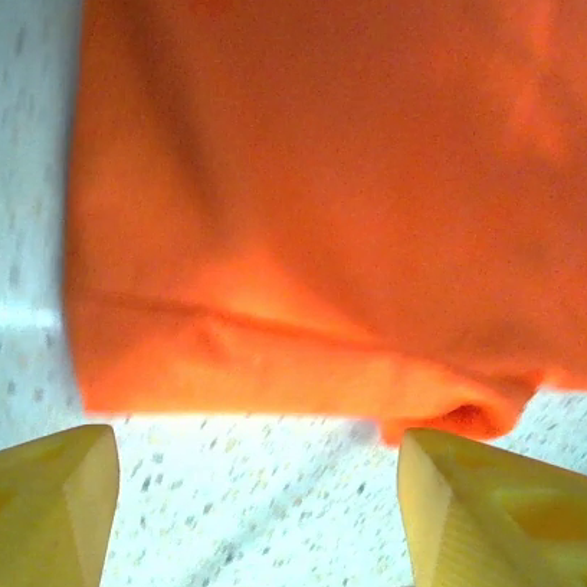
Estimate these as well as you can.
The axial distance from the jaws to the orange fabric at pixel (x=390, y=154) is eleven centimetres.
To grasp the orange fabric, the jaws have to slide right.
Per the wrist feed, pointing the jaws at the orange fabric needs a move up.
